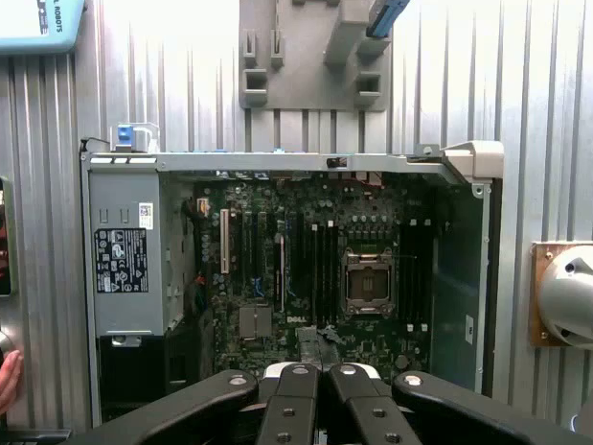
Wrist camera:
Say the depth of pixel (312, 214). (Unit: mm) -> 296 millimetres
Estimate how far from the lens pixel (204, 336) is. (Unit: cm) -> 29.0 centimetres
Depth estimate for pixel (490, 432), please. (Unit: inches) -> 3.2 inches
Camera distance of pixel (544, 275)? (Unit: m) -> 0.317 metres
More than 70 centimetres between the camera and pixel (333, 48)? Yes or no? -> no
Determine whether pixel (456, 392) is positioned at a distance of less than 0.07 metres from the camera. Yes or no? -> no
